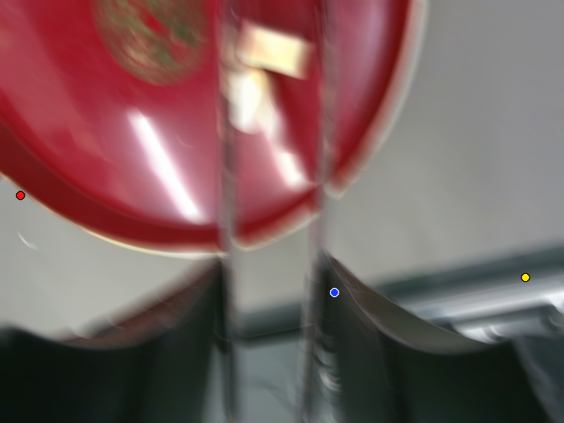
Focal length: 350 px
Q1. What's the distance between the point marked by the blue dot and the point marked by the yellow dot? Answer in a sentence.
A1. In the real scene, the point marked by the blue dot and the point marked by the yellow dot are separated by 22.9cm, point to point.

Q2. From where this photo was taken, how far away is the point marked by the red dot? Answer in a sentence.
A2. The z-distance from the camera to the point marked by the red dot is 28.2cm.

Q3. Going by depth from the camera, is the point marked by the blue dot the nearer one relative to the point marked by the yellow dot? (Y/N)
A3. Y

